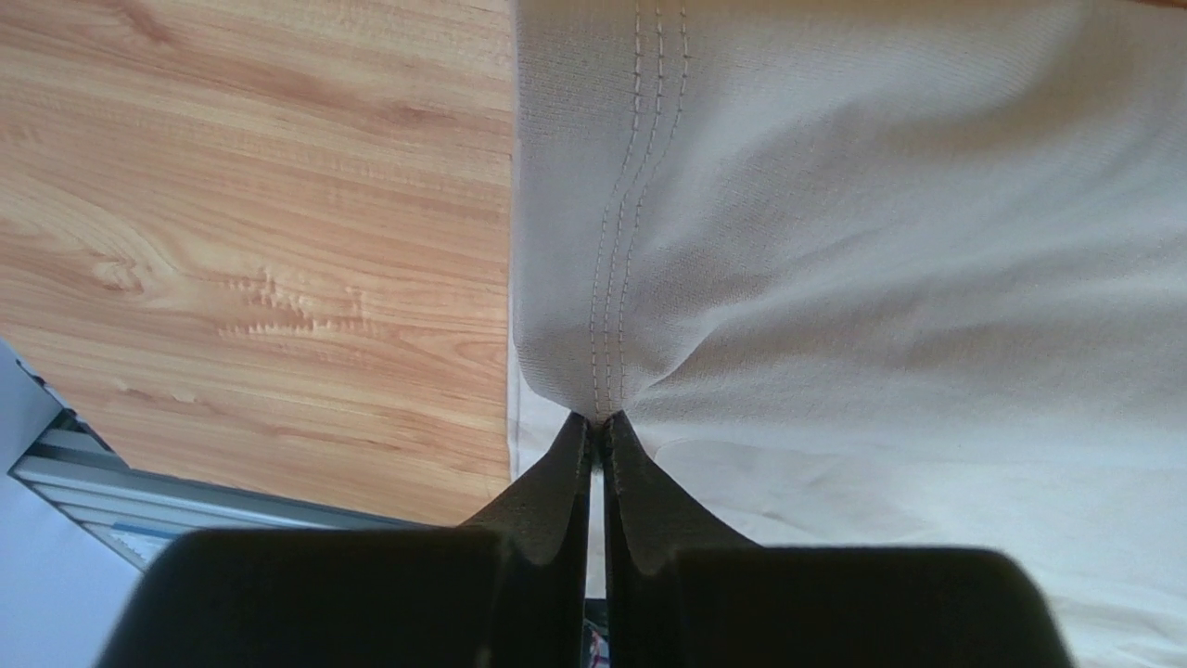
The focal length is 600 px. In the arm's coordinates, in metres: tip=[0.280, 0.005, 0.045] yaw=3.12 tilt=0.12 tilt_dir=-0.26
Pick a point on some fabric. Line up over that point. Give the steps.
Fabric: pixel (850, 202)
Where the gripper would land: (607, 364)
Error right in the picture ≈ 0.053 m
Error up in the picture ≈ 0.041 m
Picture right, in the arm's axes = (cos(yaw), sin(yaw)) = (cos(3.12), sin(3.12)) = (-1.000, 0.022)
Picture up, in the arm's axes = (-sin(yaw), cos(yaw)) = (-0.022, -1.000)
Move = error right × picture right + error up × picture up = 0.053 × (-1.000, 0.022) + 0.041 × (-0.022, -1.000) = (-0.054, -0.040) m
Goal = tip + move = (0.280, 0.005) + (-0.054, -0.040) = (0.226, -0.035) m
Length of the move = √((-0.054)² + (-0.040)²) = 0.067 m
Lined up before the move (within 0.02 m)? 0.067 ≥ 0.02, so no
